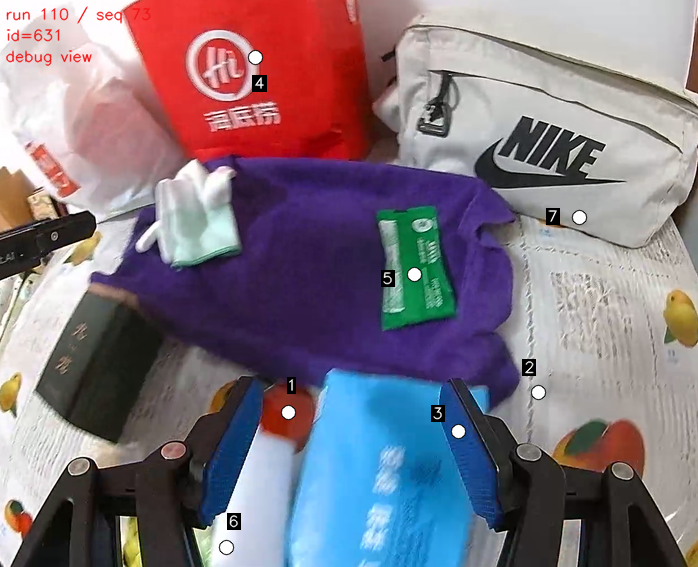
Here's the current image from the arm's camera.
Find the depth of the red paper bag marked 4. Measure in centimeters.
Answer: Its depth is about 27 cm.
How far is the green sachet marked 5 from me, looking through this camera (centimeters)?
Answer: It's 27 cm away.
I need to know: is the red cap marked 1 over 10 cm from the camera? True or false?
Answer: True.
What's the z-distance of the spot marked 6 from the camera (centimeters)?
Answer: 12 cm or so.
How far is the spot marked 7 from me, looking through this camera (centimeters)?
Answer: I'd estimate 27 cm.
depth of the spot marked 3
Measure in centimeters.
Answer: Roughly 10 cm from the viewpoint.
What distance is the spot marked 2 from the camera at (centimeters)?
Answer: Its depth is about 20 cm.
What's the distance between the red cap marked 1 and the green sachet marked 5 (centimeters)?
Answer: About 14 cm.
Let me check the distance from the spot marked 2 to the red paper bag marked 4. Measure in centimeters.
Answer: Best guess: 37 cm.
